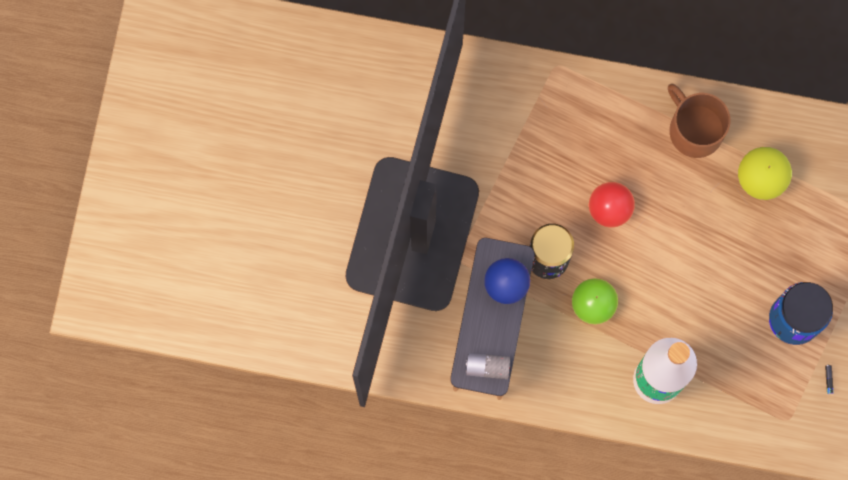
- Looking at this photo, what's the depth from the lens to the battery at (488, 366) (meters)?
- 3.22 meters
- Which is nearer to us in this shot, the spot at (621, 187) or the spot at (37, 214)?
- the spot at (621, 187)
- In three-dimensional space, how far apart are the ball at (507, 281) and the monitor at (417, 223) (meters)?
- 0.16 meters
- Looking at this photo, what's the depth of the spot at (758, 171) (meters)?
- 3.44 meters
